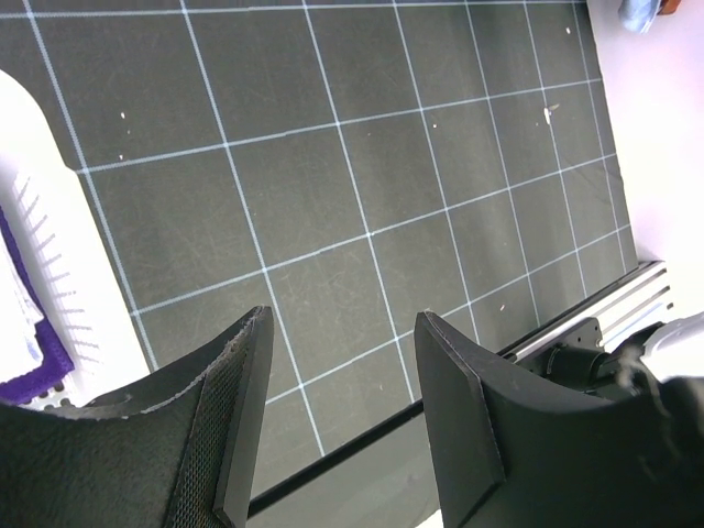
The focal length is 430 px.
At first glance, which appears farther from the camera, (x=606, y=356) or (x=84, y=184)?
(x=606, y=356)

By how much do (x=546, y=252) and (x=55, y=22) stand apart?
1.782 feet

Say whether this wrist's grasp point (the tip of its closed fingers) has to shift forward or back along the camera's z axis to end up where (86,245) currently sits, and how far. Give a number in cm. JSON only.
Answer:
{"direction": "forward", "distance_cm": 6.8}

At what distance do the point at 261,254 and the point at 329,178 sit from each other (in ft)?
0.32

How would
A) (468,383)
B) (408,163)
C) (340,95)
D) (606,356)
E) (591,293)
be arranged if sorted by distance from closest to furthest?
1. (468,383)
2. (340,95)
3. (408,163)
4. (606,356)
5. (591,293)

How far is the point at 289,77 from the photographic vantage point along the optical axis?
38.4 cm

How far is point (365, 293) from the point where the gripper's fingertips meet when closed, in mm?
270

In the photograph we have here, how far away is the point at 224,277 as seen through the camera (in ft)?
1.16

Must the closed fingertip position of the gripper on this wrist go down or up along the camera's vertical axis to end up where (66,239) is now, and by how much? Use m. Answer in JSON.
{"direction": "up", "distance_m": 0.032}

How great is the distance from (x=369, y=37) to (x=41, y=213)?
33.5 centimetres

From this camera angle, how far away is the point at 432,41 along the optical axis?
1.526 feet

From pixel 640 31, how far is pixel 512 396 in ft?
2.33

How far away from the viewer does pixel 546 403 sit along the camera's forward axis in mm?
64

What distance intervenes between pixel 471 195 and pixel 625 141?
34.3cm

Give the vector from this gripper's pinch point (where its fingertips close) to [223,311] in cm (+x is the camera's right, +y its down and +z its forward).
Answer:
(-10.2, 1.9, 20.3)

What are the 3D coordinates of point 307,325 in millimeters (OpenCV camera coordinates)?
(-41, 53, 389)

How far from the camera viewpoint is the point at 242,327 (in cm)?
12.4

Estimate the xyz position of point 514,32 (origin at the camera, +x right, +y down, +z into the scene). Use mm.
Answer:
(199, -289, 529)

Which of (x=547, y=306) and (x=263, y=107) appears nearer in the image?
(x=263, y=107)

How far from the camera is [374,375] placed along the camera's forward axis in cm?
42.2

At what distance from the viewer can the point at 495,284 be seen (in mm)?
505

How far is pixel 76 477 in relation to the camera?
4.8 cm

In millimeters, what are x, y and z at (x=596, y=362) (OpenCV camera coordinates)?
(274, 108, 482)

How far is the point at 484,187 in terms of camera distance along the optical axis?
49.9 centimetres

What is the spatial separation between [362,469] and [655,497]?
16.14 inches

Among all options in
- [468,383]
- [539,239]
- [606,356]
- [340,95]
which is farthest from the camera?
[539,239]

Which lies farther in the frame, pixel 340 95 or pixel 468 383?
pixel 340 95
